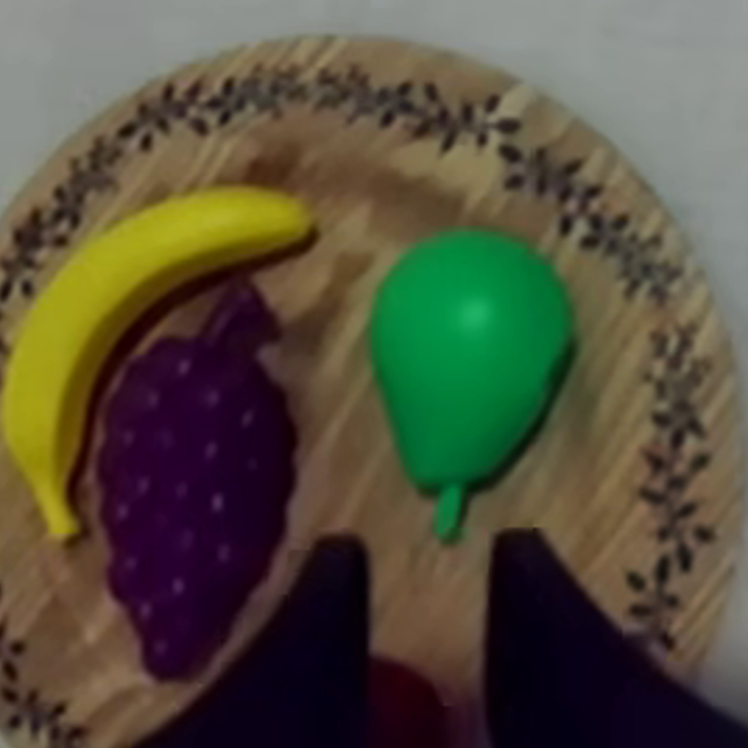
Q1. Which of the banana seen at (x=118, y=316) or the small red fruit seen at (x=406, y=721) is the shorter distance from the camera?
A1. The small red fruit

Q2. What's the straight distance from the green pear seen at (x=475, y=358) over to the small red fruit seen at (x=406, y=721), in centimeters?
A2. 12.0 cm

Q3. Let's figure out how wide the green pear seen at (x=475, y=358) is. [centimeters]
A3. 6.5 cm

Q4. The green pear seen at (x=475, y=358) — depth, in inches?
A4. 12.9 in

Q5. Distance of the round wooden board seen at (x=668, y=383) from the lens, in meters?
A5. 0.357 m

